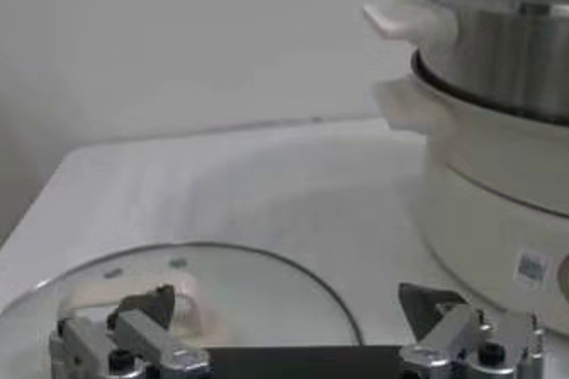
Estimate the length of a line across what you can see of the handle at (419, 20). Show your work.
Physical size ~ 5.4 cm
Endpoints: (367, 20), (456, 20)
Apparent size = 456 - 367 = 89 px
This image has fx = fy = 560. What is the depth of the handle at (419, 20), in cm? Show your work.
Depth = focal length * physical size / apparent size = 560 * 5.4 / 89 = 34.0 cm
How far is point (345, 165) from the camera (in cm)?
60.5
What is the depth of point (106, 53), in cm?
68.8
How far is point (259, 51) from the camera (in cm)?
69.0
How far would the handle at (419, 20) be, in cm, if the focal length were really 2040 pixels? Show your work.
Depth = focal length * physical size / apparent size = 2040 * 5.4 / 89 = 123.8 cm
